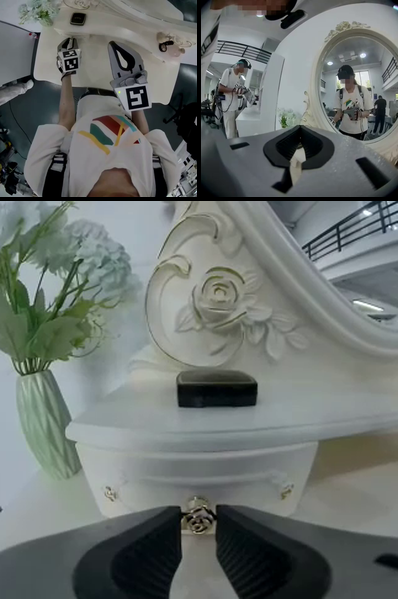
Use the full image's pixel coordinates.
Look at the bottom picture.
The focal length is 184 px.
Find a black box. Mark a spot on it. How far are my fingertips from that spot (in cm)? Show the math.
Where the fingertips would meet: pixel (209, 497), depth: about 11.0 cm
Black box: pixel (218, 388), depth: about 14.2 cm
Forward = object depth - fingertip depth = 14.2 - 11.0 = 3.2 cm
Right of the fingertips: about 0.9 cm
Down from the fingertips: about -7.2 cm
Total distance = sqrt(forward^2 + right^2 + down^2) = sqrt(3.2^2 + 0.9^2 + (-7.2)^2) = 7.9 cm
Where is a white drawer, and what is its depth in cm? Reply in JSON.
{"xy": [195, 465], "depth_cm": 11.5}
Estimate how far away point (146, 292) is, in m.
0.189
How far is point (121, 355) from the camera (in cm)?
23.6
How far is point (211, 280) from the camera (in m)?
0.173
